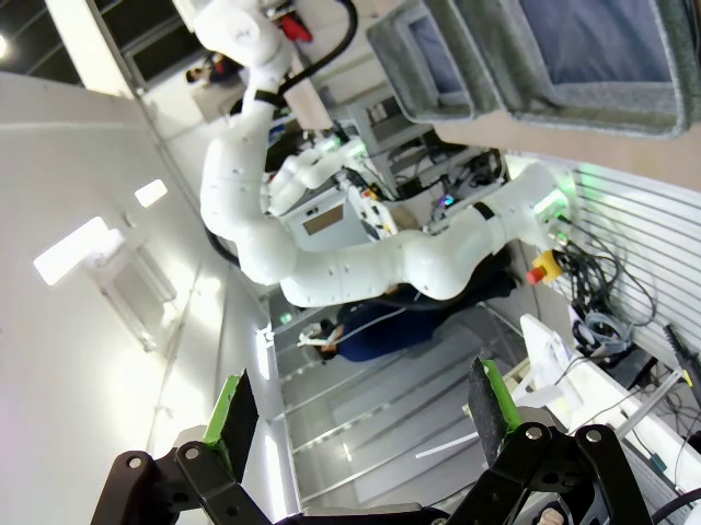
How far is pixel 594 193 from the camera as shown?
68.3 centimetres

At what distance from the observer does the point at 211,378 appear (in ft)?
10.796

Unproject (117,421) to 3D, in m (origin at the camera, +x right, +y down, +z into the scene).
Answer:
(-1.263, 0.826, 1.844)

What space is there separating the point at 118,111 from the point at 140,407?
4164 mm

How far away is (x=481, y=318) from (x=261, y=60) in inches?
169.40

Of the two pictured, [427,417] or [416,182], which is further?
[427,417]

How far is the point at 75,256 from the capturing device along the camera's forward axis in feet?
7.330

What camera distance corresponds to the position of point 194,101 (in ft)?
18.310

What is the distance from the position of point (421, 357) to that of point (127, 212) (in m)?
3.424

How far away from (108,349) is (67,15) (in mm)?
5513

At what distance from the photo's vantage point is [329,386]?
14.561 feet

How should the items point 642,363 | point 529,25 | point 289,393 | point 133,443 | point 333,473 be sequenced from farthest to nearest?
point 289,393, point 333,473, point 133,443, point 642,363, point 529,25

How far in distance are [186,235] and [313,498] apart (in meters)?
3.479

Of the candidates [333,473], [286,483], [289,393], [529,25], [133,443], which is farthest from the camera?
[289,393]

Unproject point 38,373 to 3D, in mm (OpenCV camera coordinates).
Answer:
(-1473, 487, 1461)

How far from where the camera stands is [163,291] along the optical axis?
3260 millimetres

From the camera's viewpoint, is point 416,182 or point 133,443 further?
point 416,182

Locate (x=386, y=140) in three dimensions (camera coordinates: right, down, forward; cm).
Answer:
(21.8, -74.5, 219.4)

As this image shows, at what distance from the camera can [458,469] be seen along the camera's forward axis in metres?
3.114

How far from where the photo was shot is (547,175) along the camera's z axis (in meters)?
0.792

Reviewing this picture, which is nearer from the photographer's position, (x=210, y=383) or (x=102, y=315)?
(x=102, y=315)

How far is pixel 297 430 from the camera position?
3.985 meters

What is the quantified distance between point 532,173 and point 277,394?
13.849 feet
